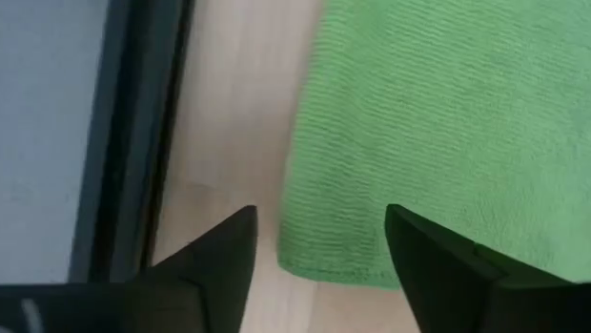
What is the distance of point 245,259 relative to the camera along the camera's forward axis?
8.8cm

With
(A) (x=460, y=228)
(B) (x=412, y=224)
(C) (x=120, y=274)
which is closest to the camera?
(B) (x=412, y=224)

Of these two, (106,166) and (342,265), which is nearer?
(106,166)

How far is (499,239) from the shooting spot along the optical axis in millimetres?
130

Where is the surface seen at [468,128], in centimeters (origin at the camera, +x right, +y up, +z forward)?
(7.1, 1.6, 12.5)

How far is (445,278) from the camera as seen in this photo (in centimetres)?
7.2

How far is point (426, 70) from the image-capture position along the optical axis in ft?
0.402

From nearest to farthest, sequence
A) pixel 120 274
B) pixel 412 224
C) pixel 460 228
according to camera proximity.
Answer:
pixel 412 224 < pixel 120 274 < pixel 460 228

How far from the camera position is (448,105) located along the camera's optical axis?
0.124m

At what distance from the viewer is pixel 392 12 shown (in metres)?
0.120

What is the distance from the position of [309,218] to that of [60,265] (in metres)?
0.100

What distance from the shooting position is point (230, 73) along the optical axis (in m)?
0.118

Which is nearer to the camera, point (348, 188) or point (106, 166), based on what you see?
point (106, 166)

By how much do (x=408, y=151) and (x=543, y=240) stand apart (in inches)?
2.84

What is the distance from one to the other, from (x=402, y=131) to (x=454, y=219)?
43 millimetres

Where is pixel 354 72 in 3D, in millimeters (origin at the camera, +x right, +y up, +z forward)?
(23, 37, 121)

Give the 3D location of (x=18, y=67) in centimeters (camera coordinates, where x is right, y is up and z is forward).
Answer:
(-10.3, 3.7, 11.3)

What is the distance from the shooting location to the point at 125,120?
0.102 meters

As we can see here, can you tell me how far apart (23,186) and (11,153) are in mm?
13

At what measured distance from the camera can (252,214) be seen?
0.098 meters

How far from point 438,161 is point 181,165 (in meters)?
0.103

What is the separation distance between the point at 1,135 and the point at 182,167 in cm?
6.8

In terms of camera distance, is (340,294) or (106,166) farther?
(340,294)
